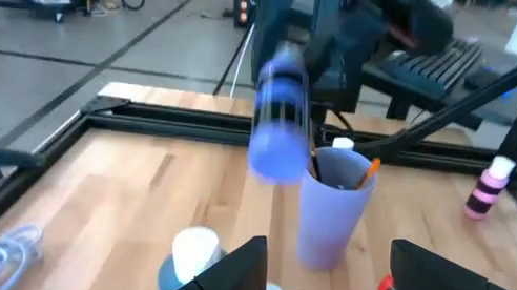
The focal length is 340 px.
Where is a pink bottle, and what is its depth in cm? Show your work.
Position in the image: (493, 180)
Edges: (469, 217), (507, 158)
Apparent size = √((507 − 469)² + (217 − 158)²) = 70 px
True size ≈ 10.1 cm
Distance from the camera = focal length × true size / apparent size = 340 × 10.1 / 70 = 49.1 cm
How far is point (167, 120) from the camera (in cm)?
60.0
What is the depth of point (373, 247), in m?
0.444
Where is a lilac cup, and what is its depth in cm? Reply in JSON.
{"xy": [332, 205], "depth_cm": 33.5}
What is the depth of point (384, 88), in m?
0.800
